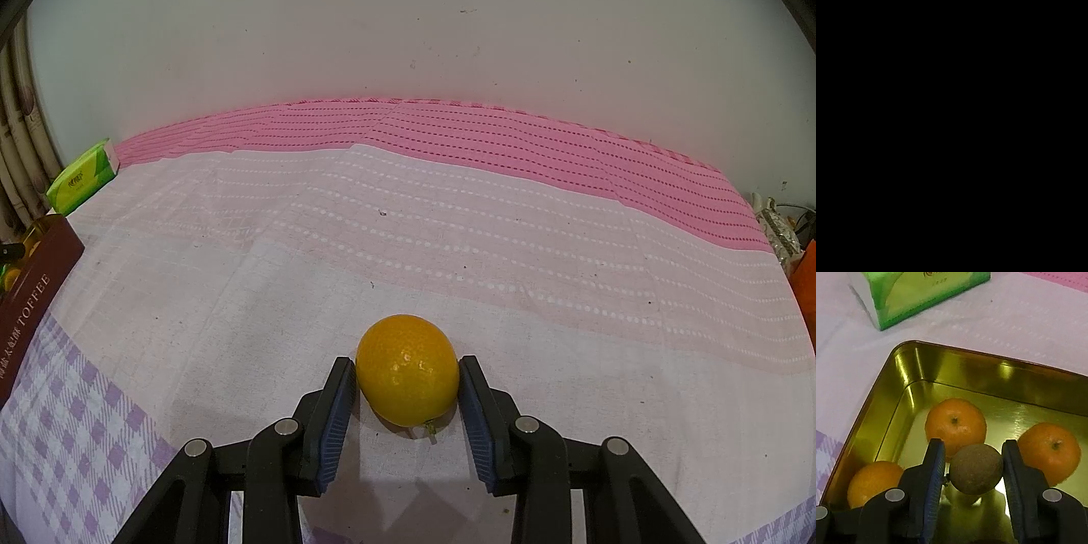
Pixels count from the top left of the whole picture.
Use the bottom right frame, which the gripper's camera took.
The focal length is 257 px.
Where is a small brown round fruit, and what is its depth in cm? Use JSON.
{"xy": [976, 469], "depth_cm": 10.5}
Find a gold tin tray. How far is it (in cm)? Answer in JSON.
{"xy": [1012, 377], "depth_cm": 16.2}
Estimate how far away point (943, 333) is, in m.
0.225
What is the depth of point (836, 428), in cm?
17.1
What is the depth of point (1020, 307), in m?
0.248
